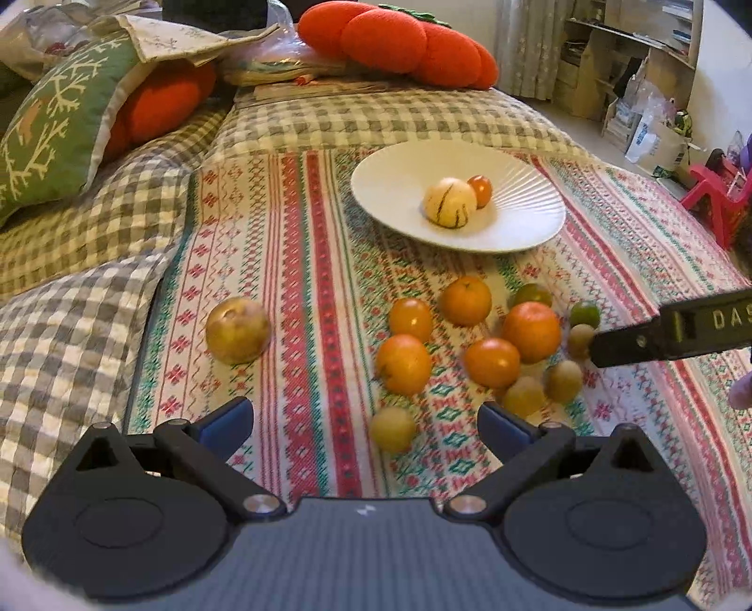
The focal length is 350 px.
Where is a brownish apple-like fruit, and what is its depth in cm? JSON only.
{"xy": [238, 329], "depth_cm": 22.7}
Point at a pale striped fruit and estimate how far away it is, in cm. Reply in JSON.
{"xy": [447, 203], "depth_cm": 30.2}
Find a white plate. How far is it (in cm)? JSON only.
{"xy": [399, 188], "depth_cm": 34.7}
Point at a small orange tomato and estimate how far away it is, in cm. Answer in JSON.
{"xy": [480, 190], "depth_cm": 33.2}
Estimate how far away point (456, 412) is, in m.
0.22
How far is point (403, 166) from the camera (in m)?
0.36
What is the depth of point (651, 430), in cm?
19.1
